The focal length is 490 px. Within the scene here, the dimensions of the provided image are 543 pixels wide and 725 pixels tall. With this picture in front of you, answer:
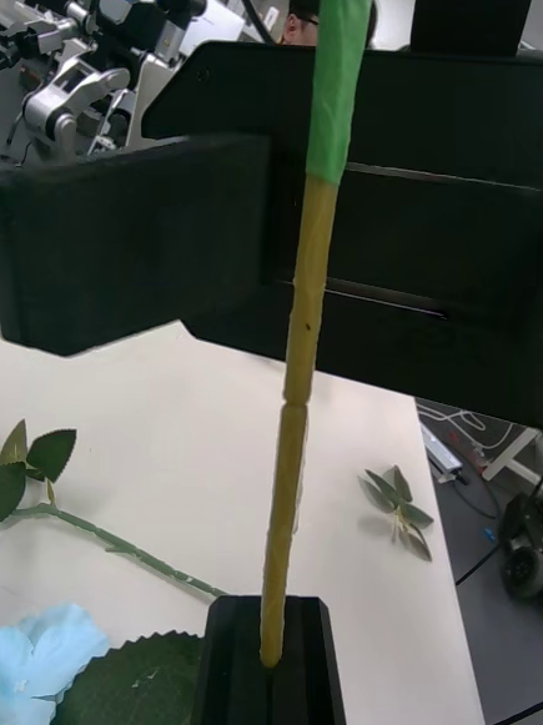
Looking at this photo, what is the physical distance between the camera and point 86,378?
0.494 metres

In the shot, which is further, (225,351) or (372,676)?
(225,351)

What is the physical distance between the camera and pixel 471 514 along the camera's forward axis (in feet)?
7.741

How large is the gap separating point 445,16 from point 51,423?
1.332 feet

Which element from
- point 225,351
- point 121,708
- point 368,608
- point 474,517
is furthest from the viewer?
point 474,517

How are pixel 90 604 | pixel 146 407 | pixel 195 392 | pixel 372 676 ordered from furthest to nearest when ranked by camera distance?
1. pixel 195 392
2. pixel 146 407
3. pixel 372 676
4. pixel 90 604

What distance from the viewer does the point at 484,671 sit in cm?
159.8

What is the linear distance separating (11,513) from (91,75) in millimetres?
2136

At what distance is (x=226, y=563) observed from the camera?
40.0 centimetres

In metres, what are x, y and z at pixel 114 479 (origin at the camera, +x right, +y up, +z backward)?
(-0.132, -0.099, -0.409)

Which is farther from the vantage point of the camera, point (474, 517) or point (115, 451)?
point (474, 517)

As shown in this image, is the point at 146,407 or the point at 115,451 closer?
the point at 115,451

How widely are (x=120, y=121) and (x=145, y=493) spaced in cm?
202.9

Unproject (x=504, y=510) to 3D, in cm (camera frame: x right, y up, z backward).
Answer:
(120.6, -77.0, -250.6)

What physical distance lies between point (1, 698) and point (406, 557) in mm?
434

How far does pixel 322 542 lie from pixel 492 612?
70.01 inches

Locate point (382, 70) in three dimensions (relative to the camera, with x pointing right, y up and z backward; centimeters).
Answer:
(2.0, 5.4, -9.0)

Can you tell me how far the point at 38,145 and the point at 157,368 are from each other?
192.6cm

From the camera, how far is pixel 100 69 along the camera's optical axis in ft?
6.762

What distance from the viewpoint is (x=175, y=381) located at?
57.1cm

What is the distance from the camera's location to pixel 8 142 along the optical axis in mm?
2829

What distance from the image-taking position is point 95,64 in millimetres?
2055

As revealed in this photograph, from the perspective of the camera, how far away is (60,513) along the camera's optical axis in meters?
0.356
